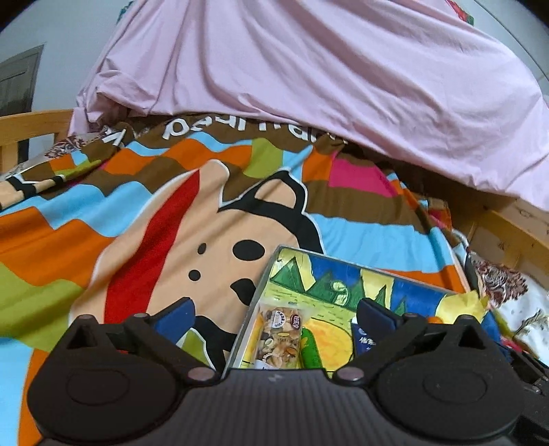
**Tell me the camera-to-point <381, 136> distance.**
479 mm.

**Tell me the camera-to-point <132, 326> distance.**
81 mm.

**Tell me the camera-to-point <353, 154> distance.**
510 mm.

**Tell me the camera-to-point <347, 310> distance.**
306 mm.

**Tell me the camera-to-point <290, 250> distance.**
340 mm.

